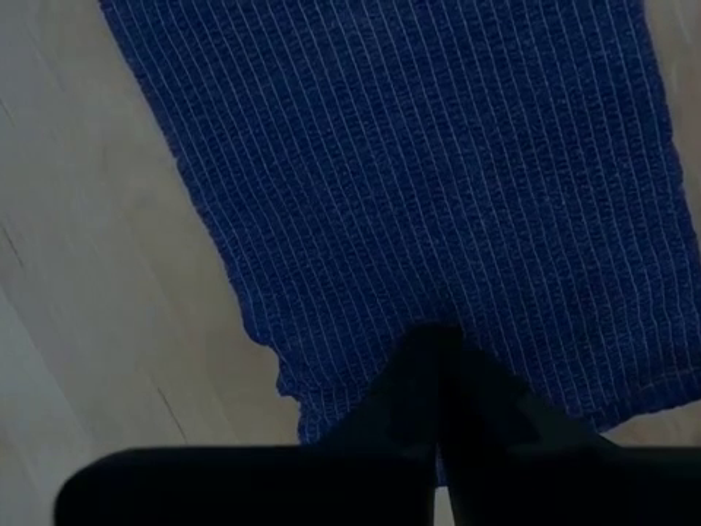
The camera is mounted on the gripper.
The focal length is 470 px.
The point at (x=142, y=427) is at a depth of 5 in.
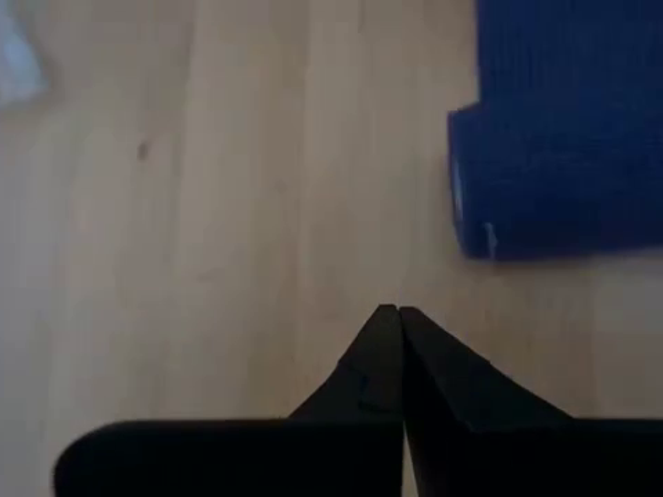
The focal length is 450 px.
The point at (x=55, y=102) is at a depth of 7 in.
